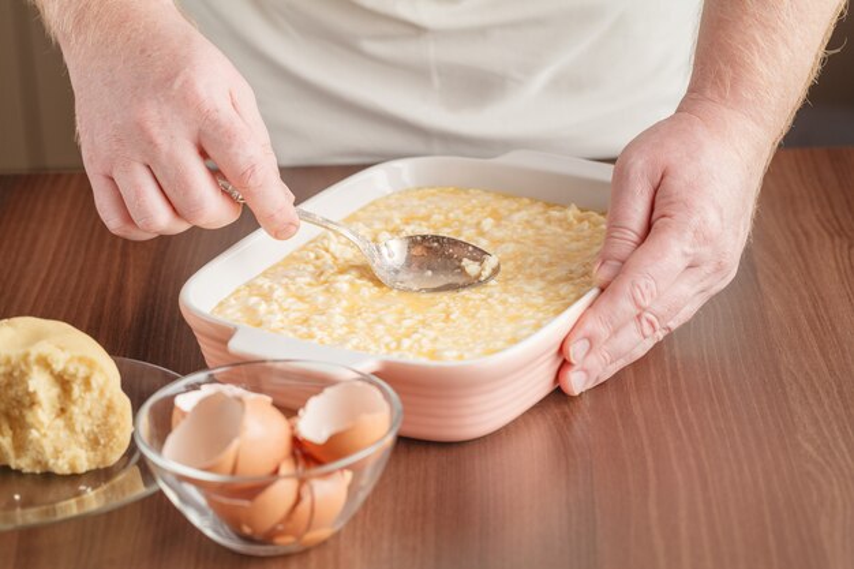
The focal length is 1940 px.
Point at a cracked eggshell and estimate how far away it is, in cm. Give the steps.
Pixel: (205, 392)
Edge pixels: (172, 407), (268, 396)
Size in pixels = √((268 - 172)² + (407 - 396)²) = 97 px
True size ≈ 4.7 cm
Distance from the camera = focal length · true size / size in pixels = 1940 · 4.7 / 97 = 94.0 cm
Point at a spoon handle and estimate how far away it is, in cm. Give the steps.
Pixel: (311, 220)
Edge pixels: (217, 180), (373, 244)
Size in pixels = √((373 - 217)² + (244 - 180)²) = 169 px
True size ≈ 10.0 cm
Distance from the camera = focal length · true size / size in pixels = 1940 · 10.0 / 169 = 114.8 cm
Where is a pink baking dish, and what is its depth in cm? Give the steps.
Pixel: (414, 380)
Edge pixels: (193, 326), (594, 289)
Size in pixels = √((594 - 193)² + (326 - 289)²) = 403 px
True size ≈ 21.9 cm
Distance from the camera = focal length · true size / size in pixels = 1940 · 21.9 / 403 = 105.4 cm
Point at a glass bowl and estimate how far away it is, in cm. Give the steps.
Pixel: (270, 491)
Edge pixels: (150, 464), (388, 459)
Size in pixels = √((388 - 150)² + (464 - 459)²) = 238 px
True size ≈ 11.2 cm
Distance from the camera = focal length · true size / size in pixels = 1940 · 11.2 / 238 = 91.3 cm
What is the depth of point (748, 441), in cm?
103.4
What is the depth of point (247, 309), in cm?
111.2
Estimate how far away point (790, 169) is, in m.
1.404
